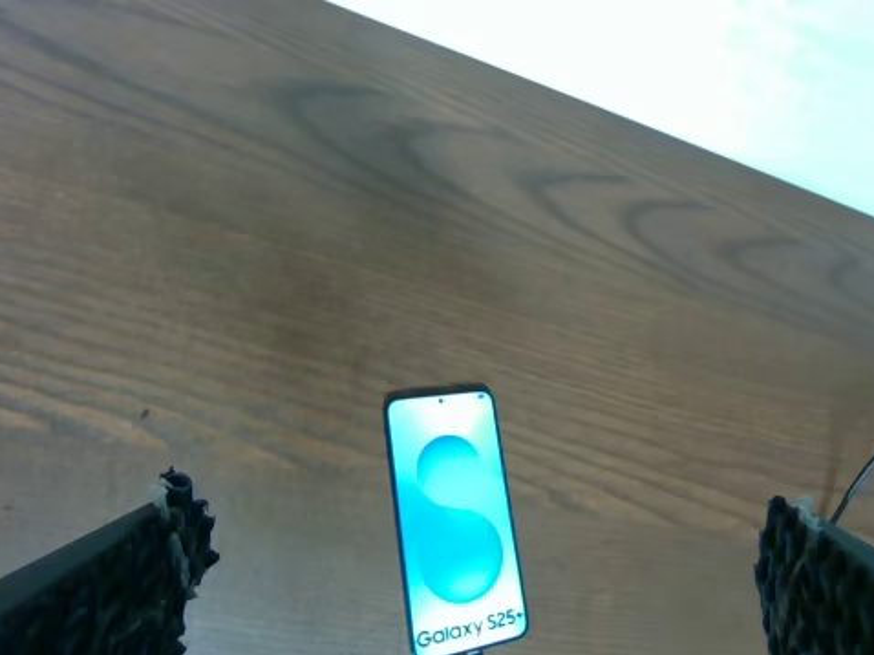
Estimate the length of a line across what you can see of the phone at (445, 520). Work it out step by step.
Actual size ≈ 7.4 cm
Edges: (397, 526), (510, 512)
Size in pixels = √((510 - 397)² + (526 - 512)²) = 114 px
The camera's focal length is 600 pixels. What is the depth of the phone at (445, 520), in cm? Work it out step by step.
Distance from the camera = focal length · actual size / size in pixels = 600 · 7.4 / 114 = 38.9 cm
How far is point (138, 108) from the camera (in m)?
0.38
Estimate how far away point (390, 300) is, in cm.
40.7
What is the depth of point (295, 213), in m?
0.40
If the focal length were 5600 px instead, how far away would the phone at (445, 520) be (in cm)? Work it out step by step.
Distance from the camera = focal length · actual size / size in pixels = 5600 · 7.4 / 114 = 363.5 cm
